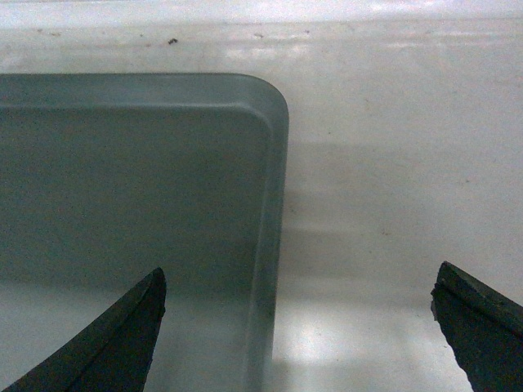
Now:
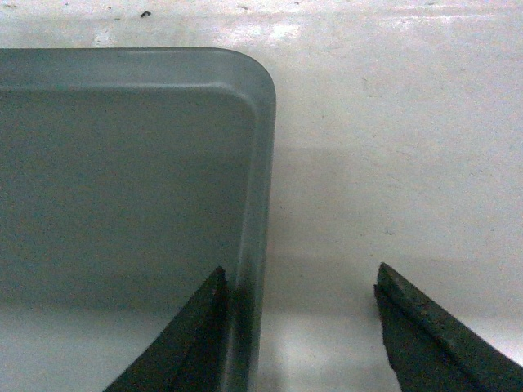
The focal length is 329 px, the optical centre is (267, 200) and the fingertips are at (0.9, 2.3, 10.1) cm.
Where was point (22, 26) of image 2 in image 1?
[64, 52]
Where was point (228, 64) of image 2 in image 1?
[247, 87]
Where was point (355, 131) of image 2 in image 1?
[357, 146]
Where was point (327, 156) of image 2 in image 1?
[333, 167]
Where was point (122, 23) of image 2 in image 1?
[152, 49]
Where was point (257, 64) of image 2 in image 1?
[273, 87]
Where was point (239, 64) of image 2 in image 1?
[257, 87]
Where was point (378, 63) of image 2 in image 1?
[380, 86]
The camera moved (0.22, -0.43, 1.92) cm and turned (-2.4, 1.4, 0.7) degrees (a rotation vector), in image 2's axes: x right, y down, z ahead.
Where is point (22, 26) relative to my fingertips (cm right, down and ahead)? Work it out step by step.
Match in image 1: (64, 52)
Lens distortion: small, but the point shifts too little to triangulate reliably
Depth by eye ≈ 20.6 cm
Right of the camera = (x − centre x) × depth ÷ focal length = (22 − 267) × 20.6 ÷ 329 = -15.3 cm
Down from the camera = (y − centre y) × depth ÷ focal length = (26 − 200) × 20.6 ÷ 329 = -10.9 cm
From the fingertips = (right, down, depth) − fingertips = (-15.3, -10.9, 20.6) − (0.9, 2.3, 10.1) = (-16.2, -13.2, 10.5) cm
Is that point where the fingertips would close? no
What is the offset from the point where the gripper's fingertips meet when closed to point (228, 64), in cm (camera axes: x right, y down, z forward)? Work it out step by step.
Match in image 1: (247, 87)
Lens distortion: small
Without the rotation = (247, 87) rotated by (2.4, -1.4, -0.7) degrees = (237, 71)
Shift in x = 237 − 228 = 9 px, too small to triangulate
Depth by eye ≈ 14.7 cm
Right of the camera = (x − centre x) × depth ÷ focal length = (228 − 267) × 14.7 ÷ 329 = -1.7 cm
Down from the camera = (y − centre y) × depth ÷ focal length = (64 − 200) × 14.7 ÷ 329 = -6.1 cm
From the fingertips = (right, down, depth) − fingertips = (-1.7, -6.1, 14.7) − (0.9, 2.3, 10.1) = (-2.6, -8.4, 4.6) cm
Is that point where the fingertips would close? no
